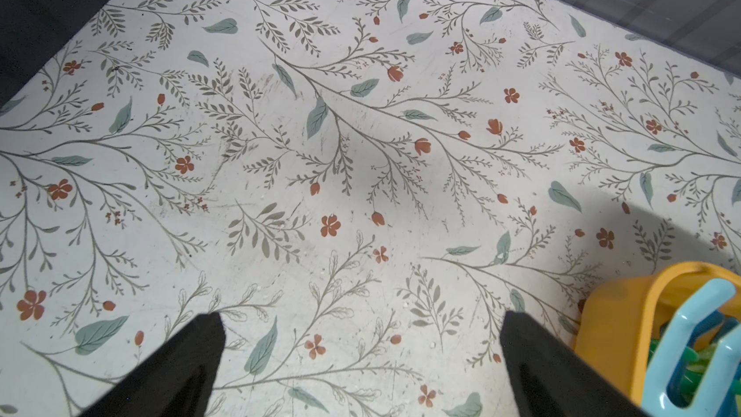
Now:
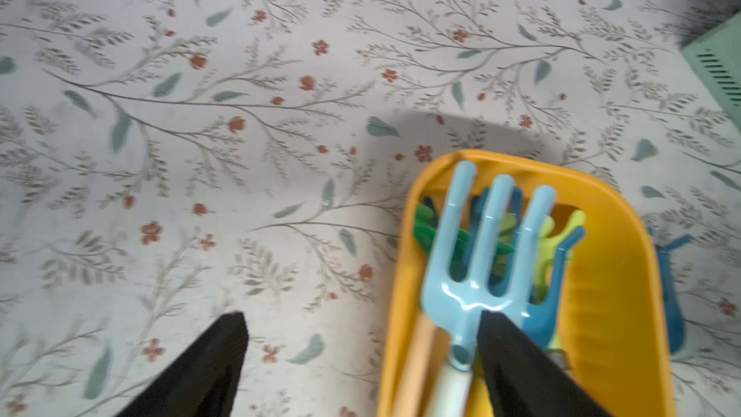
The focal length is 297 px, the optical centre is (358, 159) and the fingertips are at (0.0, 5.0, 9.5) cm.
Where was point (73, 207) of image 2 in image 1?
[265, 177]
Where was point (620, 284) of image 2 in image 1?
out of view
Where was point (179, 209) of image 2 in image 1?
[359, 212]
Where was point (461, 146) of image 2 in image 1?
[648, 244]
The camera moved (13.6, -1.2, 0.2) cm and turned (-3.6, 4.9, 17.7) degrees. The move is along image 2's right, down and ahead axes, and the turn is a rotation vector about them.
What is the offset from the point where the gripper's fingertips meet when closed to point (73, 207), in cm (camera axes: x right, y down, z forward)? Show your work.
Match in image 1: (265, 177)
Lens distortion: small
Without the rotation = (265, 177) rotated by (3.6, -4.9, -17.7) degrees = (245, 191)
Shift in x = 245 − 73 = 172 px
Pixels from centre = 245 − 358 = -113 px
Depth = (focal length × move right − pixels from centre × move ahead) / shift = (297 × 13.6 − (-113) × 0.2) / 172 = (4039.2 − (-22.6)) / 172 = 4061.8 / 172 = 23.6 cm
Right of the camera ≈ -22.7 cm
Down from the camera ≈ 3.6 cm
From the fingertips = (right, down, depth) − fingertips = (-22.7, 3.6, 23.6) − (0.0, 5.0, 9.5) = (-22.7, -1.4, 14.1) cm
Would the fingertips close on that exact spot? no
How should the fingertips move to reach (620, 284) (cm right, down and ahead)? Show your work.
Match in image 1: out of view, so can't triangulate
Depth by eye ≈ 19.8 cm
Right of the camera ≈ 17.6 cm
Down from the camera ≈ 7.8 cm
From the fingertips = (right, down, depth) − fingertips = (17.6, 7.8, 19.8) − (0.0, 5.0, 9.5) = (17.6, 2.8, 10.3) cm
Would the fingertips close on that exact spot? no
